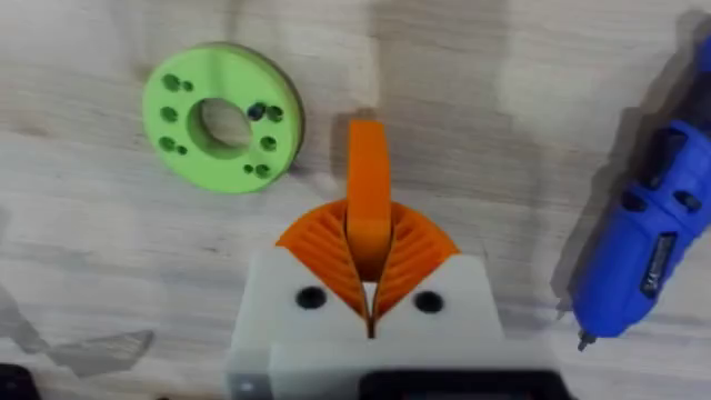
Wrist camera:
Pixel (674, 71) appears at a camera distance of 231 mm.
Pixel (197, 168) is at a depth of 249 mm.
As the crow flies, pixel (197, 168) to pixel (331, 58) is 105 mm.
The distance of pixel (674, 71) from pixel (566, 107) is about 60 mm.
